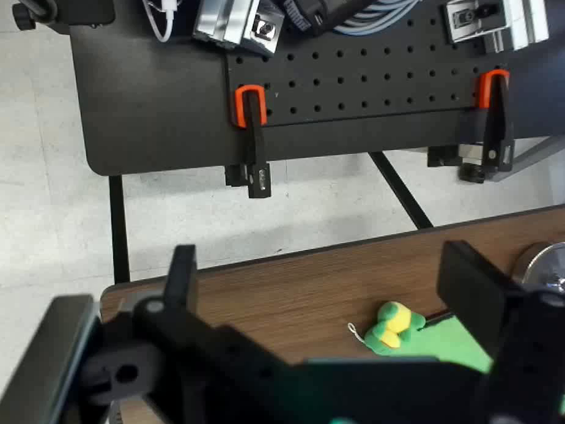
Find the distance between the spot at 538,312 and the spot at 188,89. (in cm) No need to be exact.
39

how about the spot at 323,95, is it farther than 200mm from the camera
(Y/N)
Y

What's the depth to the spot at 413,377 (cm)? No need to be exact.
9

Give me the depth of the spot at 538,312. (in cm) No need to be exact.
12

